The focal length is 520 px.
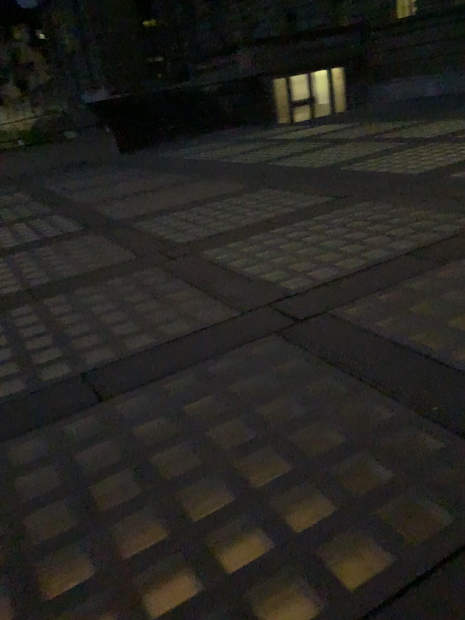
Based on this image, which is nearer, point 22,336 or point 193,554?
point 193,554

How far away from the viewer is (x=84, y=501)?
2.06 meters

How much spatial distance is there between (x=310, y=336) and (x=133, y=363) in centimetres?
107

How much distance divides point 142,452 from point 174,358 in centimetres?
86

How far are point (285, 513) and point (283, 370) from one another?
3.34ft

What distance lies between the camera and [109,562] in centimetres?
177

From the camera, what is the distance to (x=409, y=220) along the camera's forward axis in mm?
4863

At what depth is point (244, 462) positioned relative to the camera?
83.8 inches

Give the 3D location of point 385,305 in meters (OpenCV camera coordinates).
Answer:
(0.98, 0.01, 3.30)

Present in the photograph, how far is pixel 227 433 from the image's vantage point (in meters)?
2.32

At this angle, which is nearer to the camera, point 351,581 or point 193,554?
point 351,581

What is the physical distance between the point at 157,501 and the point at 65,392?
1099 millimetres

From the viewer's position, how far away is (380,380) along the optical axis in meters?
2.53

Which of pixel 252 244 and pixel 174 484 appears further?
pixel 252 244

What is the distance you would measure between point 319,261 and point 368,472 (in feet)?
8.14

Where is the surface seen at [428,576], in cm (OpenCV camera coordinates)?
(58, 81, 153)

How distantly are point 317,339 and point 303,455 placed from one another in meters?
1.03

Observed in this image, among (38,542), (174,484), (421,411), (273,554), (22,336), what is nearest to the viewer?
(273,554)

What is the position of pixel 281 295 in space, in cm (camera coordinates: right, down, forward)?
(36, -6, 370)

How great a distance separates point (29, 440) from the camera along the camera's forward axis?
249cm

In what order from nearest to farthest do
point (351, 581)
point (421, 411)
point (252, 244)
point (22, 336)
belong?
point (351, 581)
point (421, 411)
point (22, 336)
point (252, 244)

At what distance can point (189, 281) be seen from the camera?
4266 millimetres

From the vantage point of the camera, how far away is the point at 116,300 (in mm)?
4090
